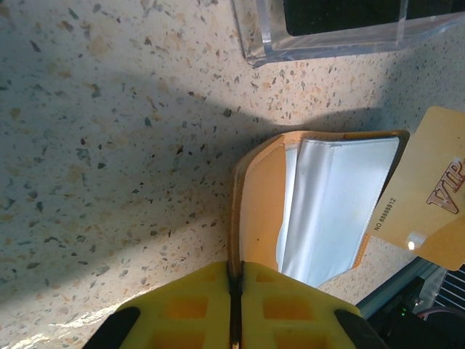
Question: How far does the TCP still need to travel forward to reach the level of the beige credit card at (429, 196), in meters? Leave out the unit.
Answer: 0.069

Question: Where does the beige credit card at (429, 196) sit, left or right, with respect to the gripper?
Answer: right

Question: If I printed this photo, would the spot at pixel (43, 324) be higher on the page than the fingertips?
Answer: no

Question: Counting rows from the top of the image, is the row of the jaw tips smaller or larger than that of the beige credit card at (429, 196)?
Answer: larger

